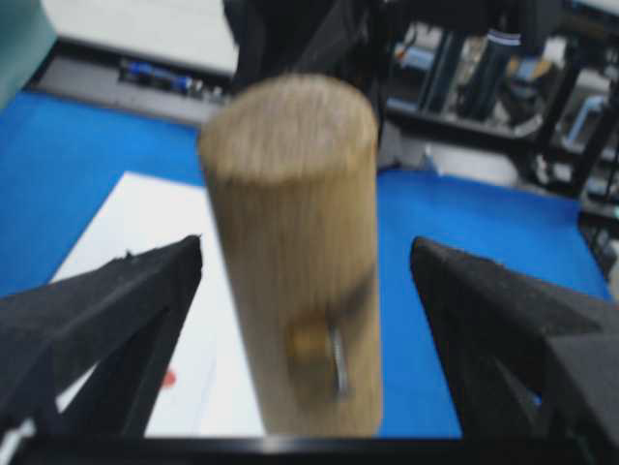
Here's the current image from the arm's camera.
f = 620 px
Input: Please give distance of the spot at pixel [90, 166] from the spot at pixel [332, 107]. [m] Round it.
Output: 0.53 m
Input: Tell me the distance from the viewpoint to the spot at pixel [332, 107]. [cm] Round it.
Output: Close to 15 cm.
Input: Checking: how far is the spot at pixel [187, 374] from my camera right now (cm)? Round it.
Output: 41 cm, roughly.
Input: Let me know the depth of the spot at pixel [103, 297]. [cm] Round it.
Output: 11 cm or so.
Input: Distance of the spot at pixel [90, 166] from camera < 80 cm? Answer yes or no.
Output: Yes.
